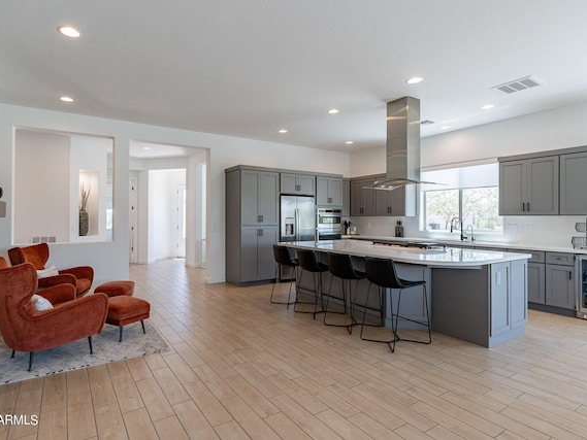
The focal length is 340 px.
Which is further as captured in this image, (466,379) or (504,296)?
(504,296)

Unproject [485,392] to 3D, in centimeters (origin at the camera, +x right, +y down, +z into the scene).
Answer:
(148, 133, 266)

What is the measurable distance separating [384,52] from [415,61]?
433 mm

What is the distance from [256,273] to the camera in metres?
6.64

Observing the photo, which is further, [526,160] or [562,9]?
[526,160]

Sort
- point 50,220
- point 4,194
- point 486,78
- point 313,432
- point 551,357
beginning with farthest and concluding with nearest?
point 50,220
point 4,194
point 486,78
point 551,357
point 313,432

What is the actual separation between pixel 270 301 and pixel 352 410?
3.15m

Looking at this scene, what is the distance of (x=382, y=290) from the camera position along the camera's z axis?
13.6 ft

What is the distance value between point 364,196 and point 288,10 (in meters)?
5.71

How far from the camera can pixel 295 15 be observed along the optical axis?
2807 millimetres

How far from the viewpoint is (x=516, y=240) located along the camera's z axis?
5.69 metres

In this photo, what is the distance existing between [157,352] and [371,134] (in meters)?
5.41

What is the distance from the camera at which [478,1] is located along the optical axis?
103 inches

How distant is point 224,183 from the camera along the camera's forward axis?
6939 mm

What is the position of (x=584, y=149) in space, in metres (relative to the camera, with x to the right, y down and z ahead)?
(3.97, -0.96, 4.69)

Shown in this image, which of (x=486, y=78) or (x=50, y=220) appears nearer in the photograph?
(x=486, y=78)

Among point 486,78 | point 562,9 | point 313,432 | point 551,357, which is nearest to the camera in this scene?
point 313,432

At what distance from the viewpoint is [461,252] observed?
4216mm

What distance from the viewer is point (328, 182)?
768 centimetres

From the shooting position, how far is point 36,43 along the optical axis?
3.26 meters

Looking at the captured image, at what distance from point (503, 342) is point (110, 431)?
376 centimetres

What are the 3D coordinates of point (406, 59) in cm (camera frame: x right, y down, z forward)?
(118, -167, 357)

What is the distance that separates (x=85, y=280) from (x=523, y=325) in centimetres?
564
